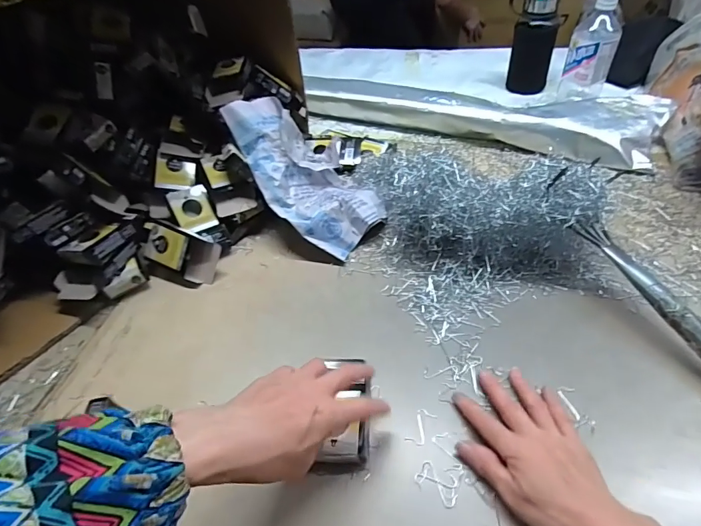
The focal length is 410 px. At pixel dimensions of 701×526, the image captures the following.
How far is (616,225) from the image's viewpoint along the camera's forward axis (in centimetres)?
56.3

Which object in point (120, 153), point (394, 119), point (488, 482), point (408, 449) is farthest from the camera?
point (394, 119)

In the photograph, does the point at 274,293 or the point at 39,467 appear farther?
the point at 274,293

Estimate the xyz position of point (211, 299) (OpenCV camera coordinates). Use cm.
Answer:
(-17.5, 4.8, 53.0)

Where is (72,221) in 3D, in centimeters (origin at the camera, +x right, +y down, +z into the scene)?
(-33.1, -4.8, 51.5)

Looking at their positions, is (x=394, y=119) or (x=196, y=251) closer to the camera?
(x=196, y=251)

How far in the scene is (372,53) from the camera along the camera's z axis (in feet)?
3.590

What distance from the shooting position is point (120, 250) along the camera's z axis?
539 millimetres

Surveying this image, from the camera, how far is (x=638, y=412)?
1.230ft

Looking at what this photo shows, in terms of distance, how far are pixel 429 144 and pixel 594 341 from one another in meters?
0.465

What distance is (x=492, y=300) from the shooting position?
487 millimetres

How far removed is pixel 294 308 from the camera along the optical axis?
0.508 meters

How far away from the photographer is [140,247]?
0.565 metres

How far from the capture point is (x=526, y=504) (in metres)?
0.304

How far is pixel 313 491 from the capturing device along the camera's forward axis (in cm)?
35.3

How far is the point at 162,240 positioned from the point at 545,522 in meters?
0.525

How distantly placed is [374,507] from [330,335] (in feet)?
0.623

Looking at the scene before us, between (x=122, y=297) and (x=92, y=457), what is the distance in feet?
1.188

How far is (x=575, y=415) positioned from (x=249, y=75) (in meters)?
0.629

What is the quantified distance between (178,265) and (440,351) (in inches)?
13.63

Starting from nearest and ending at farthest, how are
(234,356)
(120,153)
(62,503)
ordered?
(62,503) < (234,356) < (120,153)

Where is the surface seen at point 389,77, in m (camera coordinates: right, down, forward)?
(0.093, -0.430, 0.982)

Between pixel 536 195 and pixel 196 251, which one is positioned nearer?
pixel 536 195
